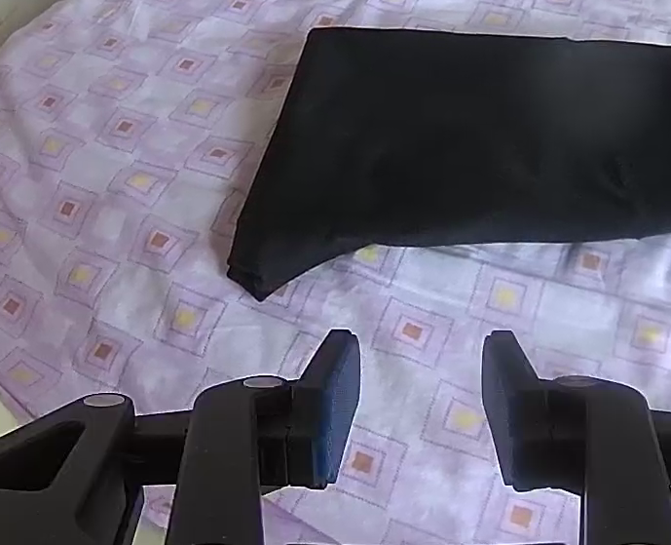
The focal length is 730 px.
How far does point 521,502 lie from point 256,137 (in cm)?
31.1

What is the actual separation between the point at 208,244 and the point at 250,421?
38.4cm

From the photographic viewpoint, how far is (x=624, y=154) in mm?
429

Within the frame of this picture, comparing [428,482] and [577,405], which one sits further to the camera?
[428,482]

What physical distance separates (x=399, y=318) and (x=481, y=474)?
106mm

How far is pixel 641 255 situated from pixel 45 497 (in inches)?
16.23

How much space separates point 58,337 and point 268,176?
0.575ft

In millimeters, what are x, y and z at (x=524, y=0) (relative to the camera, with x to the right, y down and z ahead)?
(159, -230, 572)

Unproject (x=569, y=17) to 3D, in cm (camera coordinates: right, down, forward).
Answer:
(19.2, -21.0, 55.3)

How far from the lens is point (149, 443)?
9.9 cm

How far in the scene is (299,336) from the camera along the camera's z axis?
0.430 metres

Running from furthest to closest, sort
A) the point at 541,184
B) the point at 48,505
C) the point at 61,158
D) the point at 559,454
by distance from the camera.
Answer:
the point at 61,158, the point at 541,184, the point at 559,454, the point at 48,505

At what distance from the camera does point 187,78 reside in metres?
0.572

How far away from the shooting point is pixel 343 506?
376 mm

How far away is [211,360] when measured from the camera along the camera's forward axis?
43.1 centimetres

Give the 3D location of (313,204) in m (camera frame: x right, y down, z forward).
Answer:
(-0.014, -0.042, 0.447)

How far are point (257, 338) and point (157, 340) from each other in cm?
6.6

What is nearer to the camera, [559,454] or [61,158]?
[559,454]

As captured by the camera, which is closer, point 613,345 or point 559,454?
point 559,454

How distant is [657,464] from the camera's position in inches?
3.09

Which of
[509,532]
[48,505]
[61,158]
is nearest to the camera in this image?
[48,505]

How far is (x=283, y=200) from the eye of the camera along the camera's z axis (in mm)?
452

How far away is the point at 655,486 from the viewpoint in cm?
7.4
